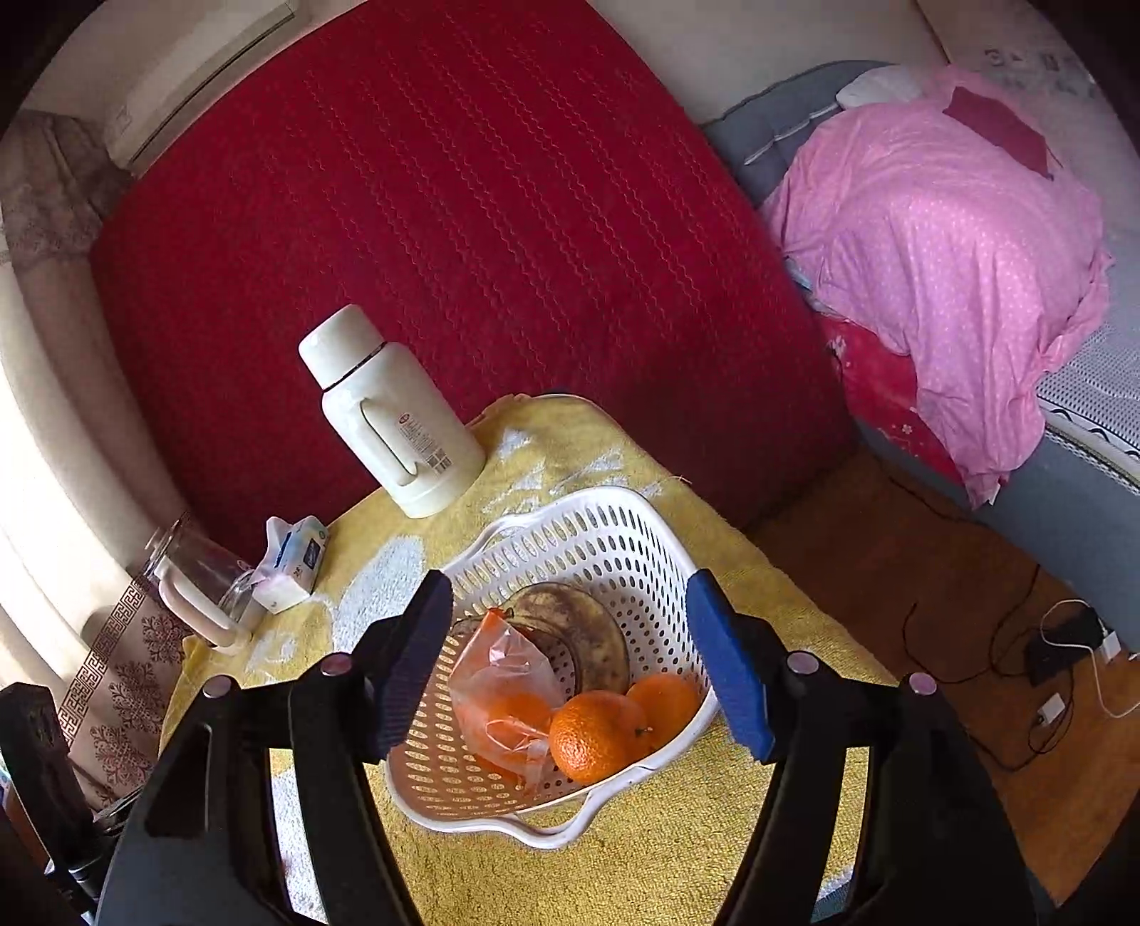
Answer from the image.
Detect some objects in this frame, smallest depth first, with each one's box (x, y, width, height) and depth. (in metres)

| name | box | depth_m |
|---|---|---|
| orange fruit | [549, 690, 101, 95] | 0.136 |
| orange fruit | [453, 691, 99, 85] | 0.161 |
| orange fruit | [627, 673, 76, 78] | 0.165 |
| clear plastic bag | [448, 608, 117, 182] | 0.175 |
| brown banana | [451, 582, 179, 112] | 0.213 |
| white plastic basket | [385, 487, 333, 362] | 0.252 |
| white thermos bottle | [299, 305, 186, 213] | 0.413 |
| tissue pack | [253, 516, 75, 98] | 0.458 |

